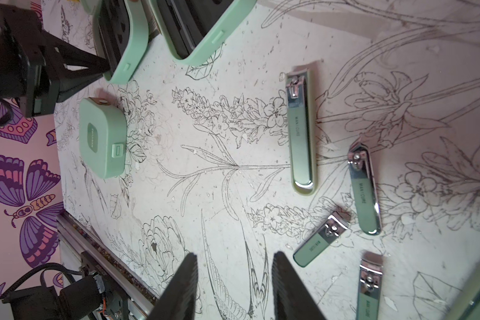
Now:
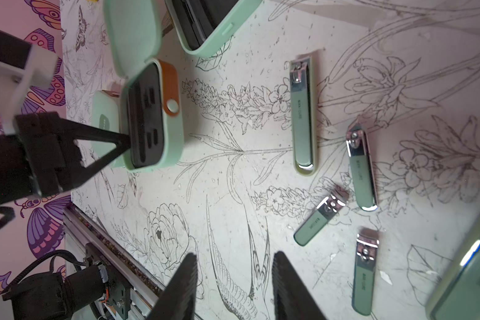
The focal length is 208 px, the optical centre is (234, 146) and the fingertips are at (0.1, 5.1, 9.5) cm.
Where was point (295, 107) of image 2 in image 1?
[292, 123]
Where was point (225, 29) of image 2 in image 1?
[215, 36]
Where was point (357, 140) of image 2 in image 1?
[360, 162]
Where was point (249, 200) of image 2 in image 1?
[246, 217]
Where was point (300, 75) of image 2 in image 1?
[297, 90]
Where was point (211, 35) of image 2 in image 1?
[201, 43]
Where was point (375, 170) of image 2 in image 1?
[378, 192]
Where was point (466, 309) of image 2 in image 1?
out of view
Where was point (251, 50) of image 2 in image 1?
[244, 59]
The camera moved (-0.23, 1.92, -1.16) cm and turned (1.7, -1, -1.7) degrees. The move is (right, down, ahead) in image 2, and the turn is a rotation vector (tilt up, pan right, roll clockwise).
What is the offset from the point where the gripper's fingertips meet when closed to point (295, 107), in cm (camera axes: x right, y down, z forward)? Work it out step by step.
Same point in image 1: (292, 123)
Lens distortion: small
With the camera's turn undone = (292, 123) rotated by (-1.7, 1, 1.7) degrees = (296, 131)
Shift in y = 131 − 107 = 24 px
Pixels from centre = 131 − 146 = -15 px
Depth = (focal length × move down − pixels from centre × move ahead) / shift = (208 × 1.92 − (-15) × (-1.16)) / 24 = (399.36 − 17.4) / 24 = 381.96 / 24 = 15.9 cm
Right of the camera ≈ 4.6 cm
Down from the camera ≈ -2.8 cm
Offset = (right, down, depth) − fingertips = (4.6, -2.8, 15.9) − (0.1, 5.1, 9.5) = (4.5, -7.9, 6.4) cm
Between the fingers? no
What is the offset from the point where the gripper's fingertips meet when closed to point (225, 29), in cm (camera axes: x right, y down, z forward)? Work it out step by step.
Same point in image 1: (215, 36)
Lens distortion: small
With the camera's turn undone = (215, 36) rotated by (-1.7, 1, 1.7) degrees = (222, 43)
Shift in y = 43 − 29 = 14 px
Pixels from centre = 43 − 146 = -103 px
Depth = (focal length × move down − pixels from centre × move ahead) / shift = (208 × 1.92 − (-103) × (-1.16)) / 14 = (399.36 − 119.48) / 14 = 279.88 / 14 = 20.0 cm
Right of the camera ≈ -0.9 cm
Down from the camera ≈ -10.5 cm
Offset = (right, down, depth) − fingertips = (-0.9, -10.5, 20.0) − (0.1, 5.1, 9.5) = (-1.0, -15.6, 10.5) cm
Between the fingers? no
